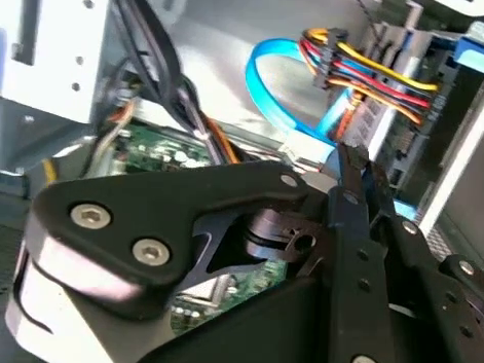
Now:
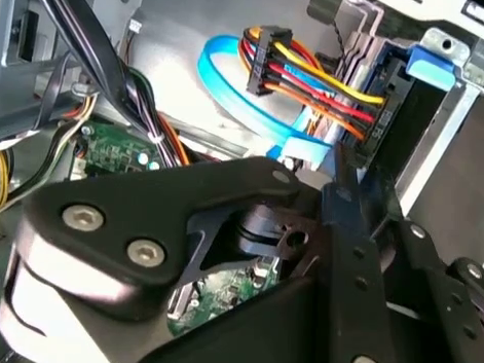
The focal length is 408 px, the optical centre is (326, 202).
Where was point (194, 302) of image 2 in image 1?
[232, 289]
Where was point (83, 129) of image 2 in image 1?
[121, 131]
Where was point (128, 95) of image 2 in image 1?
[179, 97]
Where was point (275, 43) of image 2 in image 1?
[339, 43]
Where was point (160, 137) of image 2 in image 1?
[207, 134]
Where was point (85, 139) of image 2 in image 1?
[123, 141]
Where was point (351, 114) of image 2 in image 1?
[409, 101]
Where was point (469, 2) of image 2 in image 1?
out of view
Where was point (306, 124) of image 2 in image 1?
[342, 113]
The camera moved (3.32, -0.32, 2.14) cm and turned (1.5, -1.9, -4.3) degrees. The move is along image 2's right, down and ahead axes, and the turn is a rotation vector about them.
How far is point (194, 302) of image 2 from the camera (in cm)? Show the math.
In image 1: (232, 289)
Lens distortion: small
Without the rotation = (232, 289) rotated by (-1.5, 1.9, 4.3) degrees = (239, 293)
Shift in x = 239 - 194 = 45 px
Pixels from centre = 239 - 326 = -87 px
Depth = (focal length · move right - pixels from centre · move ahead) / shift = (408 · 3.32 - (-87) · 2.14) / 45 = (1354.56 - (-186.18)) / 45 = 1540.74 / 45 = 34.2 cm
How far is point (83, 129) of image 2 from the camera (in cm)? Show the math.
In image 1: (121, 131)
Lens distortion: small
Without the rotation = (121, 131) rotated by (-1.5, 1.9, 4.3) degrees = (144, 129)
Shift in x = 144 - 83 = 61 px
Pixels from centre = 144 - 326 = -182 px
Depth = (focal length · move right - pixels from centre · move ahead) / shift = (408 · 3.32 - (-182) · 2.14) / 61 = (1354.56 - (-389.48)) / 61 = 1744.04 / 61 = 28.6 cm
